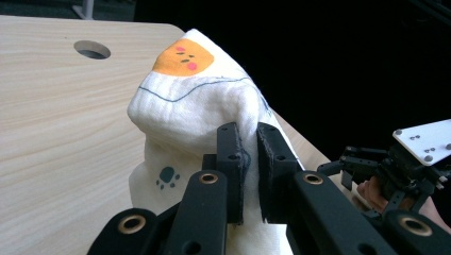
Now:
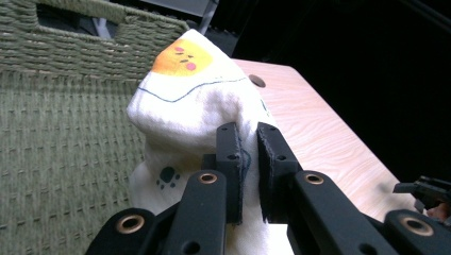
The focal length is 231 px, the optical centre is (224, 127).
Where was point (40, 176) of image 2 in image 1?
out of view
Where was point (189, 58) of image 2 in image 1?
moved
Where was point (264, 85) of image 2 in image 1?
[109, 55]
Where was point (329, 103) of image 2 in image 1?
[250, 66]
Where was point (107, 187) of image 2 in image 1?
out of view
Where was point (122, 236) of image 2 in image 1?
on the gripper
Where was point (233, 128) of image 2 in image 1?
moved
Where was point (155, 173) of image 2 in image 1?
moved
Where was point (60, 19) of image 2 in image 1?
out of view
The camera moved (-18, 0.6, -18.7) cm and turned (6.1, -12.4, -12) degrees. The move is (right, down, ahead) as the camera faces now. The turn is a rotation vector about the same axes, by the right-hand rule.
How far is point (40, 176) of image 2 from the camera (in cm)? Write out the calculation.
Match in image 1: out of view, so can't triangulate
Depth ≈ 22.1 cm
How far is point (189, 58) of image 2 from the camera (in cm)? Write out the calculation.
Match in image 1: it moved, so can't triangulate
Depth ≈ 14.2 cm
